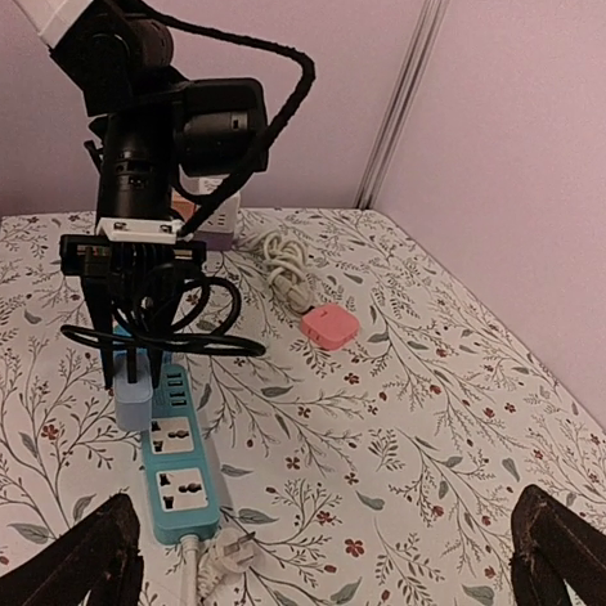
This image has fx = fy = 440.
[request] Would the jaws have to travel up or down in the wrist-cam image to be aimed directly at the white plug located at (230, 555)?
[reply] down
[request] Teleop check — nudging the hand 20cm forward, would it still be short of the white plug located at (230, 555)? Answer yes or no.
[reply] no
[request] From the fingertips, how far forward (along the gripper axis) is the power strip located at (184, 503) in cm?
[reply] 13.0
[request] Give me the side offset to the white plug located at (230, 555), measured from the fingertips. Answer in cm.
[reply] left 6.3
[request] L/R offset to the power strip located at (184, 503) from the tips in cm?
[reply] left 9.7
